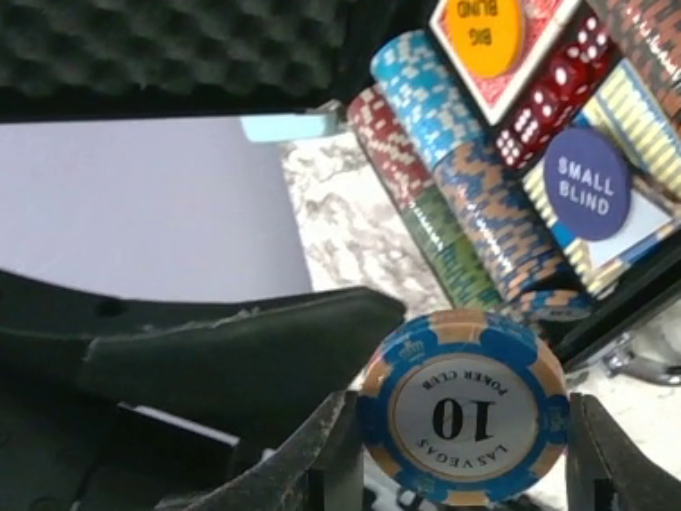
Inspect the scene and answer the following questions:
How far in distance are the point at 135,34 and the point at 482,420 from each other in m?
0.33

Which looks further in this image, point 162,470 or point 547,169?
point 547,169

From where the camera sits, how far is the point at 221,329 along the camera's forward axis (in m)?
0.20

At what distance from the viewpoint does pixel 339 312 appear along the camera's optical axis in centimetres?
19.0

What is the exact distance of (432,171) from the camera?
39.7 cm

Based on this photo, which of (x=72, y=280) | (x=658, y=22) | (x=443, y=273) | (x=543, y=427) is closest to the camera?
(x=543, y=427)

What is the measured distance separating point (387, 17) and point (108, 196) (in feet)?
1.16

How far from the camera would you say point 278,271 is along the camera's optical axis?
747mm

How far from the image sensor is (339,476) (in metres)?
0.11

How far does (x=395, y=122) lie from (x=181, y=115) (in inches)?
4.91

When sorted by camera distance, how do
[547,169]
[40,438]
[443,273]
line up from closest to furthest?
1. [40,438]
2. [547,169]
3. [443,273]

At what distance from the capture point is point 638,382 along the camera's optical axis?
0.37m

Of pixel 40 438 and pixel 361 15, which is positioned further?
pixel 361 15

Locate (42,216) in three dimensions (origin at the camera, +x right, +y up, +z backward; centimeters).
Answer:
(-22.3, 2.9, -65.8)

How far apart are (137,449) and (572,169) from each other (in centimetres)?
19.7

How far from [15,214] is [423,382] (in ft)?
1.88

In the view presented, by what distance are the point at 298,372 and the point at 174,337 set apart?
0.103 feet

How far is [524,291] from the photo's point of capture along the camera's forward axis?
363mm

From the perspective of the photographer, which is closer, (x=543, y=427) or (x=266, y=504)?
(x=266, y=504)

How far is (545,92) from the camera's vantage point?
331 mm

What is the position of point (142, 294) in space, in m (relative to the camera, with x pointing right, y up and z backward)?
(-0.160, -0.034, -0.696)

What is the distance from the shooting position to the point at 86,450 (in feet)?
0.71

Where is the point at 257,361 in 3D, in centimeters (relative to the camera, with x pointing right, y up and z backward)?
(-2.0, -2.7, -20.4)
